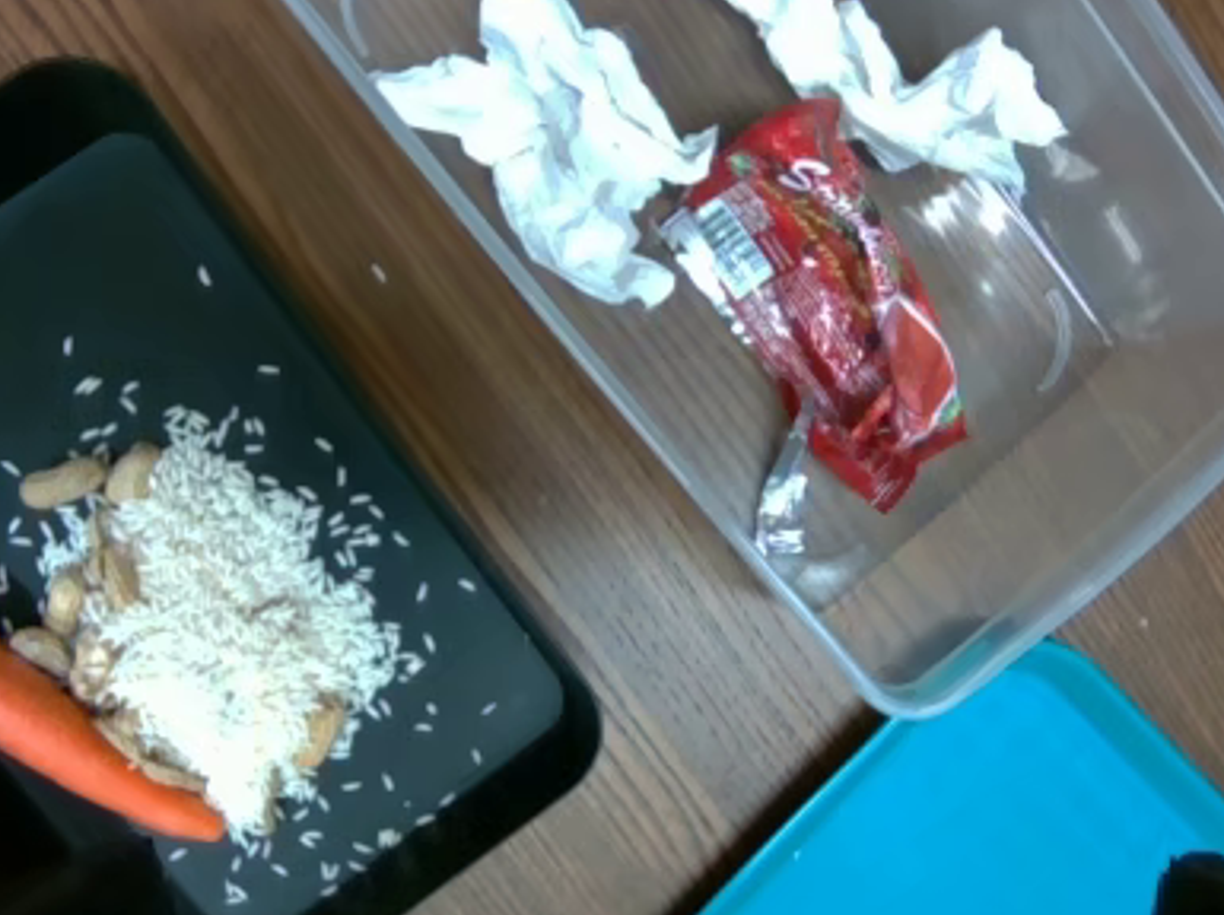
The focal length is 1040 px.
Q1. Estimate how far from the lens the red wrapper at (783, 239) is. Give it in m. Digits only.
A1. 0.346

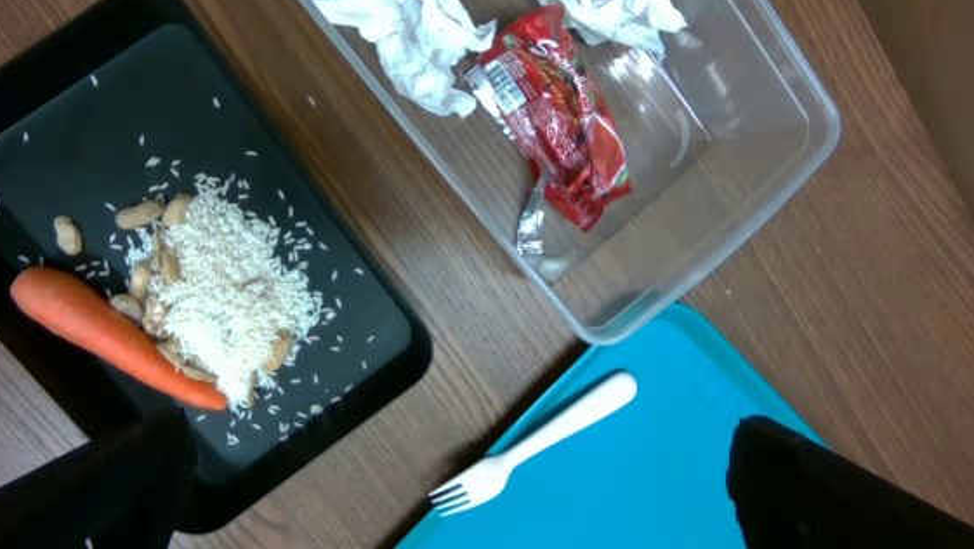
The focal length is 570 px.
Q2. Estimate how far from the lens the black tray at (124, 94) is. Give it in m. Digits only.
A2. 0.330

